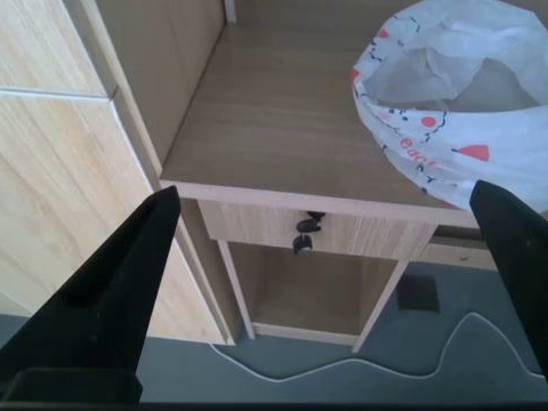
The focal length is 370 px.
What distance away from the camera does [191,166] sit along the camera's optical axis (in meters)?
0.435

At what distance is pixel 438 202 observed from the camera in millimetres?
396

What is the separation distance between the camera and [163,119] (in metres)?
0.425

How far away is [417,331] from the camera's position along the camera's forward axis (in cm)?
100.5

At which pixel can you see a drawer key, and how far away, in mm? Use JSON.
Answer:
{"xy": [306, 228], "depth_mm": 448}

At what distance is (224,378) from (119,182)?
697 millimetres

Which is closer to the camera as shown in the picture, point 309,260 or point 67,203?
point 67,203

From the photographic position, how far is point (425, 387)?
3.047 ft

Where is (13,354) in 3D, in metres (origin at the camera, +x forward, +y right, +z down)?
(0.071, -0.049, 0.028)

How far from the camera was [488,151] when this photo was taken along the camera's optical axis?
312 millimetres

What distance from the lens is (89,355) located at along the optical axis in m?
0.076

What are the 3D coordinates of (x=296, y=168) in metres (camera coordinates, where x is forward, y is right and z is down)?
(0.429, 0.026, -0.041)

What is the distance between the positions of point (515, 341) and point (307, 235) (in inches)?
34.08

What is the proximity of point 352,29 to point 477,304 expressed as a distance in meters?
0.848

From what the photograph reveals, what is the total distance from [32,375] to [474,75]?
583mm

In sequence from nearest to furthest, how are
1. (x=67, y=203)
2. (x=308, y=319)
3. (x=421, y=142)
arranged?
(x=421, y=142) → (x=67, y=203) → (x=308, y=319)

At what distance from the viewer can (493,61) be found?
1.693 feet
